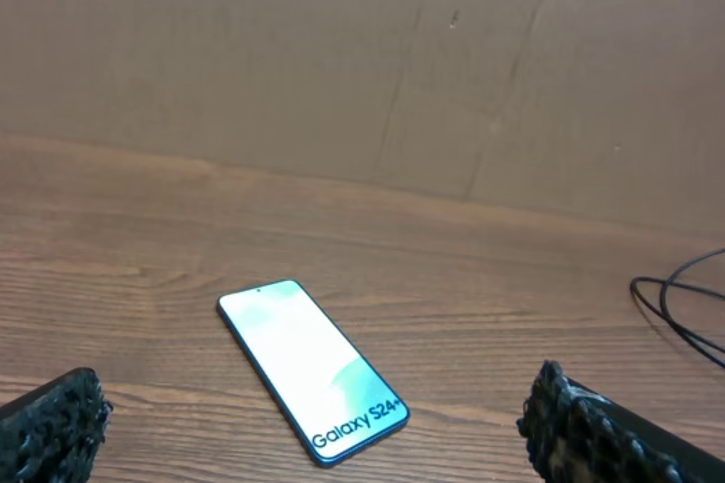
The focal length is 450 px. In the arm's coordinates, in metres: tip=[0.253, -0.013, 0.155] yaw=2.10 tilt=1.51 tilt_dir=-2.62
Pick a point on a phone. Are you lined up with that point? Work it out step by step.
Phone: at (342, 406)
Spot straight below the gripper: below the picture
Offset right in the picture ≈ 0.045 m
Offset up in the picture ≈ 0.131 m
Picture right, in the arm's axes = (cos(yaw), sin(yaw)) = (cos(2.10), sin(2.10)) = (-0.505, 0.863)
Picture up, in the arm's axes = (-sin(yaw), cos(yaw)) = (-0.863, -0.505)
Move = offset right * picture right + offset up * picture up = 0.045 * (-0.505, 0.863) + 0.131 * (-0.863, -0.505) = (-0.136, -0.027) m
Target = tip + move = (0.253, -0.013) + (-0.136, -0.027) = (0.117, -0.040) m
Distance to move = sqrt((-0.136)^2 + (-0.027)^2) = 0.139 m
Lined up (within 0.02 m)? 0.139 >= 0.02, so no
